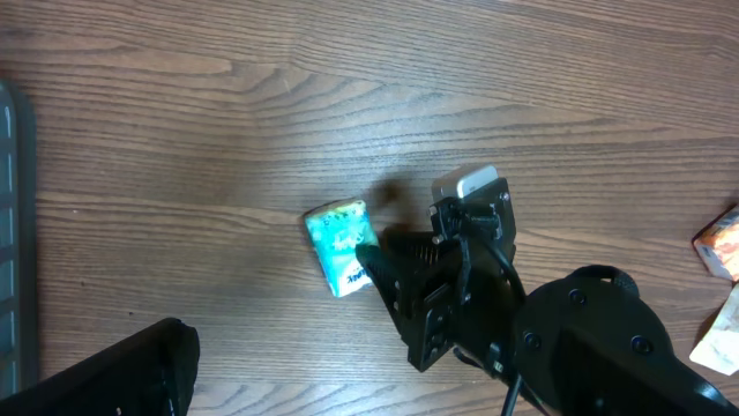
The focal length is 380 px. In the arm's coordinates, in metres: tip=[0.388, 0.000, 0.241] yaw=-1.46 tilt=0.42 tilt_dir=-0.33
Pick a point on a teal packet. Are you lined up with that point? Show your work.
Teal packet: pixel (337, 223)
Going straight down, the gripper lands at: (320, 231)
Gap right in the picture ≈ 0.014 m
Gap up in the picture ≈ 0.007 m
Picture right, in the arm's axes = (cos(yaw), sin(yaw)) = (cos(-1.46), sin(-1.46)) = (0.111, -0.994)
Picture up, in the arm's axes = (-sin(yaw), cos(yaw)) = (0.994, 0.111)
Move = gap right · picture right + gap up · picture up = 0.014 · (0.111, -0.994) + 0.007 · (0.994, 0.111) = (0.009, -0.013) m
Goal = tip + move = (0.388, 0.000) + (0.009, -0.013) = (0.397, -0.013) m
Distance to move = √(0.009² + (-0.013)²) = 0.016 m
Lined up (within 0.02 m)? 0.016 < 0.02, so yes
